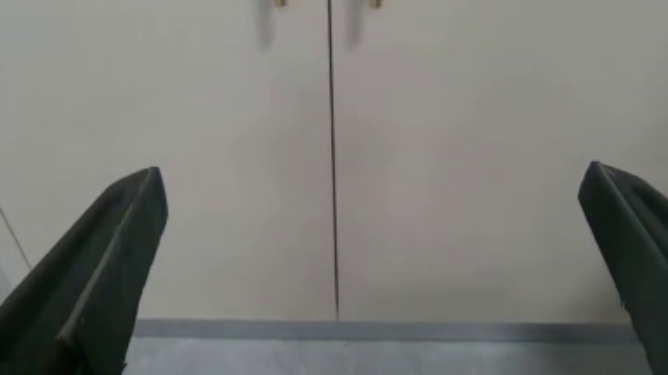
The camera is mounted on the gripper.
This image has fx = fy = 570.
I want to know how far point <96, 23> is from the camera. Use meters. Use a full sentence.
Point <96, 23> sits 0.522 m from the camera.
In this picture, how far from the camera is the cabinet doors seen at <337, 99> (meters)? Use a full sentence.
In this image, the depth of the cabinet doors seen at <337, 99> is roughly 0.565 m.
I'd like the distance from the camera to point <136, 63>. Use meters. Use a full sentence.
Judging by eye, point <136, 63> is 0.545 m from the camera.
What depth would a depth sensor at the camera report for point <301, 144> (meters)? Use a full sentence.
Point <301, 144> is at a depth of 0.598 m.
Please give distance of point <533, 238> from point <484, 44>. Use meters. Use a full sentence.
Point <533, 238> and point <484, 44> are 0.261 m apart.
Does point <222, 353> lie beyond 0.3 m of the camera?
yep
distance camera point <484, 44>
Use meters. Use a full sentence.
The range from the camera to point <484, 44> is 0.524 m.
